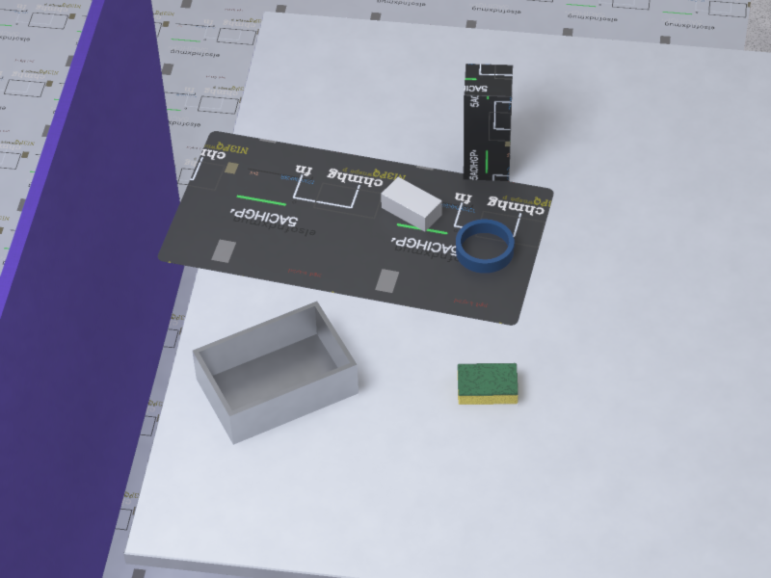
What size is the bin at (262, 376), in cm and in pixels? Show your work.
Physical span ~ 21.6 cm
Opposite edges: (208, 399), (343, 344)
Span in pixels = sqrt((343 - 208)**2 + (399 - 344)**2) = 146 px
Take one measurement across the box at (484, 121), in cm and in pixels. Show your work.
Physical span ~ 7.4 cm
Opposite edges: (464, 121), (511, 123)
Span in pixels = sqrt((511 - 464)**2 + (123 - 121)**2) = 47 px
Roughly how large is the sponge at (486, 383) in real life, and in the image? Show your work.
Physical span ~ 8.7 cm
Opposite edges: (458, 383), (517, 383)
Span in pixels = 517 - 458 = 59 px
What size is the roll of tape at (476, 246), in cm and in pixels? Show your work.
Physical span ~ 8.9 cm
Opposite edges: (456, 246), (513, 246)
Span in pixels = 513 - 456 = 57 px
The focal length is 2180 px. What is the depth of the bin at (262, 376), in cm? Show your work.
Depth = focal length * physical span / span in pixels = 2180 * 21.6 / 146 = 322.5 cm
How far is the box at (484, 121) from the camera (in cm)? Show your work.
Depth = focal length * physical span / span in pixels = 2180 * 7.4 / 47 = 343.2 cm
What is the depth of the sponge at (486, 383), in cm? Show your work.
Depth = focal length * physical span / span in pixels = 2180 * 8.7 / 59 = 321.5 cm
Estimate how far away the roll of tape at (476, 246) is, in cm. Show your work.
Depth = focal length * physical span / span in pixels = 2180 * 8.9 / 57 = 340.4 cm
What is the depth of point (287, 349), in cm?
330.6
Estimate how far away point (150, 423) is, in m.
4.09
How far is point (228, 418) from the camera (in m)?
3.15
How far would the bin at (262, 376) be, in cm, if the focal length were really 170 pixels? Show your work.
Depth = focal length * physical span / span in pixels = 170 * 21.6 / 146 = 25.2 cm
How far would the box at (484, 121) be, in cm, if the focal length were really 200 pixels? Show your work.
Depth = focal length * physical span / span in pixels = 200 * 7.4 / 47 = 31.5 cm
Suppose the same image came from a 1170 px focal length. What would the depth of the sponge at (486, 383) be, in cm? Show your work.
Depth = focal length * physical span / span in pixels = 1170 * 8.7 / 59 = 172.5 cm
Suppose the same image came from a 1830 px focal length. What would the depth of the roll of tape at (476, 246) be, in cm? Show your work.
Depth = focal length * physical span / span in pixels = 1830 * 8.9 / 57 = 285.7 cm
